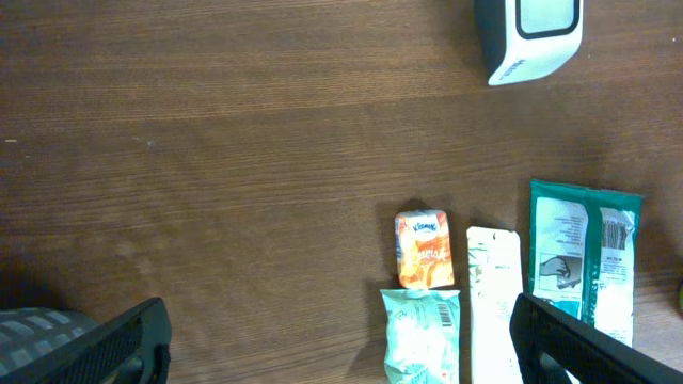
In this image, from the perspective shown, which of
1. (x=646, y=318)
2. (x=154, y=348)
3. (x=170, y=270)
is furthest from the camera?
(x=646, y=318)

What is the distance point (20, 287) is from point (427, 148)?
42.8 centimetres

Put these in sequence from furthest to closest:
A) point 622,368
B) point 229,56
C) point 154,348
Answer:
point 229,56, point 154,348, point 622,368

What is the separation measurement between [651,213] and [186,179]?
1.796 ft

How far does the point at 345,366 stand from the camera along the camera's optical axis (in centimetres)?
35.5

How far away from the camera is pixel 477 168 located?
39.9 cm

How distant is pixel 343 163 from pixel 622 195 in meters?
0.33

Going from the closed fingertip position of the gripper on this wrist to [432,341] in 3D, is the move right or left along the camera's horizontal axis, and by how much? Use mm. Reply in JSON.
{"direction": "right", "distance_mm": 88}

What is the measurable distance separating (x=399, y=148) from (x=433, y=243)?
11.1 centimetres

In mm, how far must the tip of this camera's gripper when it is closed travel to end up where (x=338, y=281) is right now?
275

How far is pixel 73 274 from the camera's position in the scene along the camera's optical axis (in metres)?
0.33

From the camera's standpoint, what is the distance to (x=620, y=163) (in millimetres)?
425

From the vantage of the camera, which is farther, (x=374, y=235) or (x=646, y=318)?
(x=646, y=318)

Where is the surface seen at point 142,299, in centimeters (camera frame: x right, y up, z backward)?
(-19.6, -10.4, -33.6)

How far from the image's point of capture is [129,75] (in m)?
0.36

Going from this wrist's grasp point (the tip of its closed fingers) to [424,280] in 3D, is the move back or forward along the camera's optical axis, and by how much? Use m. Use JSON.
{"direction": "forward", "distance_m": 0.252}

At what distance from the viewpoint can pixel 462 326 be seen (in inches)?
14.43

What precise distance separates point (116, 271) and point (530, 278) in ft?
1.41

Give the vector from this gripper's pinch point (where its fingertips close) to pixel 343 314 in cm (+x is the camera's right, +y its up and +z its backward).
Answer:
(0.1, -9.3, -26.6)

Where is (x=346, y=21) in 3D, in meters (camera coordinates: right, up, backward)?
(0.004, 0.196, -0.396)

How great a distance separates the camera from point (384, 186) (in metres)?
0.38

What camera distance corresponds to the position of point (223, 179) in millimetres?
359

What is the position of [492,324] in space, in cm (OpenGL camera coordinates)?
(15.0, -13.3, -34.6)

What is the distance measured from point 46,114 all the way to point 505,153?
1.615 feet

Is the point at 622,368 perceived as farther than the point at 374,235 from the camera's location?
No

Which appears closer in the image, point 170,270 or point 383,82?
point 170,270

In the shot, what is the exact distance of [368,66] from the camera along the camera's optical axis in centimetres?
39.4
